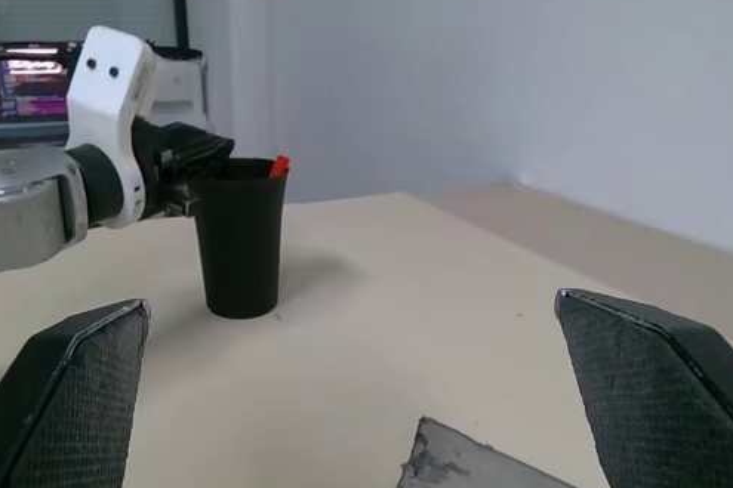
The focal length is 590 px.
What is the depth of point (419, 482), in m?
0.28
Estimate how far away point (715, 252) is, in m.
0.60
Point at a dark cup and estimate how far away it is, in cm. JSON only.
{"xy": [243, 278], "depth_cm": 44.8}
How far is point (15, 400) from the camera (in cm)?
6.4
